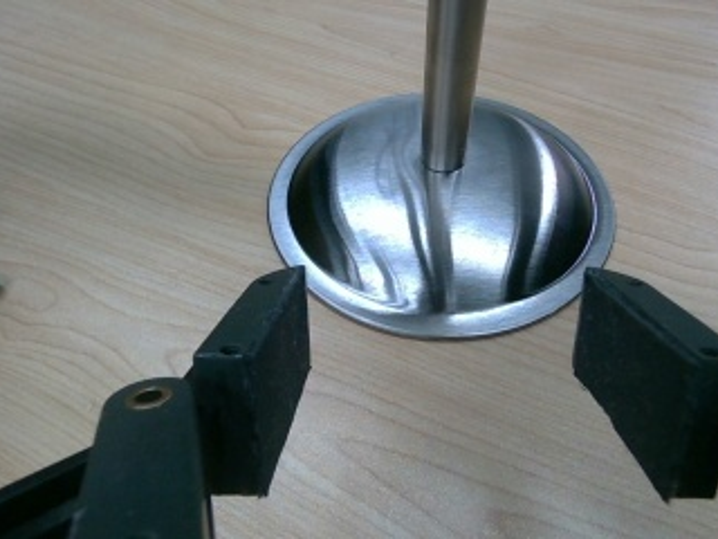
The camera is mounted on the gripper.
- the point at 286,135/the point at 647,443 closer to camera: The point at 647,443.
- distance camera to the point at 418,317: 0.170 metres.
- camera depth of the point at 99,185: 0.230 metres.
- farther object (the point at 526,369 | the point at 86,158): The point at 86,158.
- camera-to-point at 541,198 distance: 0.194 metres.
